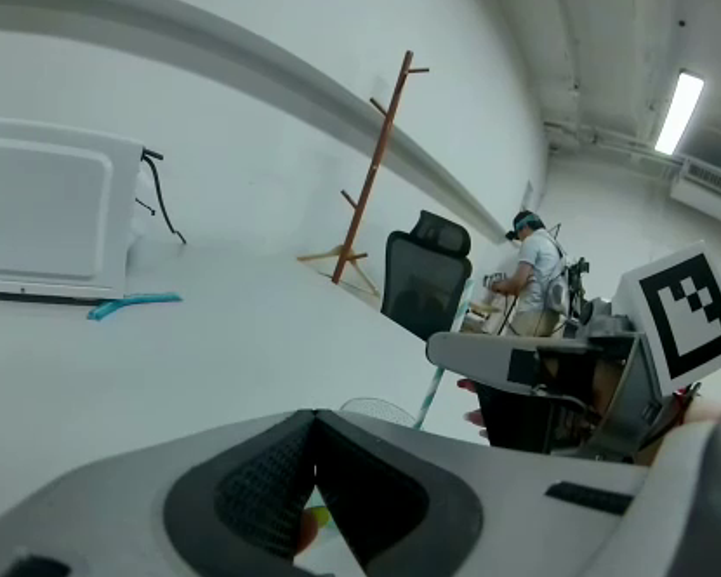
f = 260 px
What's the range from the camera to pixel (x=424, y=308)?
1.30 meters.
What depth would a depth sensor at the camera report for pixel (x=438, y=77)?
1.23 meters.
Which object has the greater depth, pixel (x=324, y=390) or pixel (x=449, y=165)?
Pixel (x=449, y=165).
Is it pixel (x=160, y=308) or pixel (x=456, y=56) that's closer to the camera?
Pixel (x=160, y=308).
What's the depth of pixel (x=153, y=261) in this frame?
0.51 meters.
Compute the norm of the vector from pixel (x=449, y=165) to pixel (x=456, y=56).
0.69 meters.
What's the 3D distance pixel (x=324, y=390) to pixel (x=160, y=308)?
0.30 meters.
